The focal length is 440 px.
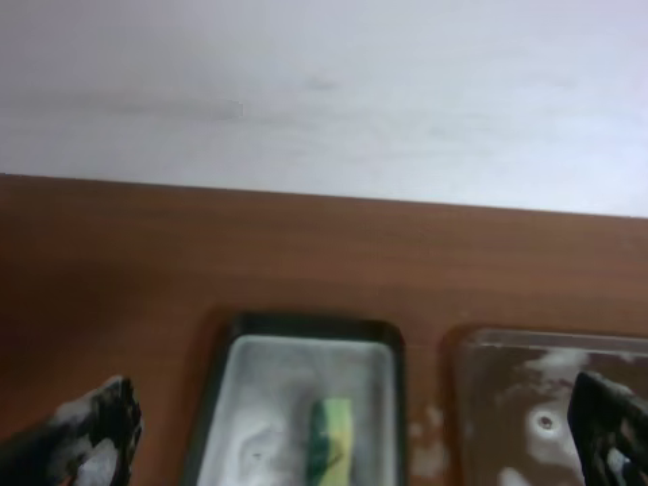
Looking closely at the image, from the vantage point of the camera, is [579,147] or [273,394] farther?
[579,147]

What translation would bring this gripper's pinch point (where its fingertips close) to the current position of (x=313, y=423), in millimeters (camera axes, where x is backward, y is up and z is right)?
(-289, -124, -15)

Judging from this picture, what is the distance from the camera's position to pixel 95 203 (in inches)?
24.96

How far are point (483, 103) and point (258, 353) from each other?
1.245 ft

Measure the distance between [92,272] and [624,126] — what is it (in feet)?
2.189

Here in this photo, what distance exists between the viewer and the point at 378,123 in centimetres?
53.7

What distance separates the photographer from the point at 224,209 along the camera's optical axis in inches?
24.41

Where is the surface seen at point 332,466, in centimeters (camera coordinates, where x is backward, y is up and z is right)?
(-35.4, -18.1, 0.8)

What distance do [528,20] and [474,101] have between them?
100 millimetres

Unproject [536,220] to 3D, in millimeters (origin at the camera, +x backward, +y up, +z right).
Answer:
(-597, 32, 300)

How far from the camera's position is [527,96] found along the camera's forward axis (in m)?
0.485

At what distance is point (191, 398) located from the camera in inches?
17.49

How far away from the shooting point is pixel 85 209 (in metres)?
0.624

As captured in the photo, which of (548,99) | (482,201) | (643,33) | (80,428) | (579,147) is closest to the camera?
(80,428)

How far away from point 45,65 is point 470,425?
61.7 centimetres

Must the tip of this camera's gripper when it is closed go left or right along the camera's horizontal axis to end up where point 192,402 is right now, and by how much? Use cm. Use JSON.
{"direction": "left", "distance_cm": 13.5}

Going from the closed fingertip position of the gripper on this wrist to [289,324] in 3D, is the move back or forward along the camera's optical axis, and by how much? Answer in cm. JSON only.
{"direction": "forward", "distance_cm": 37.6}

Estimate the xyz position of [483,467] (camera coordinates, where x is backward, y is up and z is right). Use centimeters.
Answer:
(-38.9, -20.6, 14.7)

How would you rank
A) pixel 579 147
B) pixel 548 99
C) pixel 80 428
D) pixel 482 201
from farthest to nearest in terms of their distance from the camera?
pixel 482 201
pixel 579 147
pixel 548 99
pixel 80 428

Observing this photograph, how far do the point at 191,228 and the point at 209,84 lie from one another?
188 mm

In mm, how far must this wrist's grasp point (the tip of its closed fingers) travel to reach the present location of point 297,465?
344

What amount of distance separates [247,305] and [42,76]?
14.49 inches

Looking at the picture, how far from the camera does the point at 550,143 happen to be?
527 mm

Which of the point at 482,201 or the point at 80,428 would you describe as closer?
the point at 80,428

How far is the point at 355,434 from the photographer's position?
0.412 meters

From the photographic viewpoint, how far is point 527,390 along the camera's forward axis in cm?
43.4

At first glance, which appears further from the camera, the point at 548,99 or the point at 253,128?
the point at 253,128
